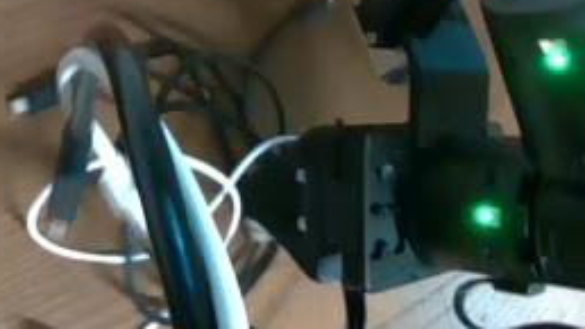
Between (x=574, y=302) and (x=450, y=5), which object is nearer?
(x=450, y=5)

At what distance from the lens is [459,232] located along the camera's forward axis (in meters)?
0.29

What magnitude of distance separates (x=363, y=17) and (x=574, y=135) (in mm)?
120

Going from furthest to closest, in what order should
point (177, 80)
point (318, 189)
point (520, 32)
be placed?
1. point (177, 80)
2. point (318, 189)
3. point (520, 32)

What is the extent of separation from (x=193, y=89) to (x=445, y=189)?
152 millimetres

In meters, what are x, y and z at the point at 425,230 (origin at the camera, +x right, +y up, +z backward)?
(0.052, -0.027, -0.299)

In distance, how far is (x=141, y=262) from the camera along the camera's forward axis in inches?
13.70

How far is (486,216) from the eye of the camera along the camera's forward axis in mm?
278

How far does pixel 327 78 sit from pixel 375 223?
0.572ft

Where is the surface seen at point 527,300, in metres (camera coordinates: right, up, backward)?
(0.179, -0.105, -0.575)

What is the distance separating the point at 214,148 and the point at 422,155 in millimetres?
126

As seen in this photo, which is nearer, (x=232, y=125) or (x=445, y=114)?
(x=445, y=114)

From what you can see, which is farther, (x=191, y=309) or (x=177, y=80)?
(x=177, y=80)

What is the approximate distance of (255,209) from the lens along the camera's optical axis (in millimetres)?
348

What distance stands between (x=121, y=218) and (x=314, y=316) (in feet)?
0.45

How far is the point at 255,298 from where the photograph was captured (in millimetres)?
393

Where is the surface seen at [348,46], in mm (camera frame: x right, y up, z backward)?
(33, 72, -469)

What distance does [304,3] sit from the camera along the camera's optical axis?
17.66 inches

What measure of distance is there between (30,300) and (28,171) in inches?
2.23

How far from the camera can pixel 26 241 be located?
1.018ft

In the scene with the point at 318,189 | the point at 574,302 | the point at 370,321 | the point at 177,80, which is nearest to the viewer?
the point at 318,189

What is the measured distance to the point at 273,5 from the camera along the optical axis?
43.1 cm

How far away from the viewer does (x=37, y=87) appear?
0.32 m
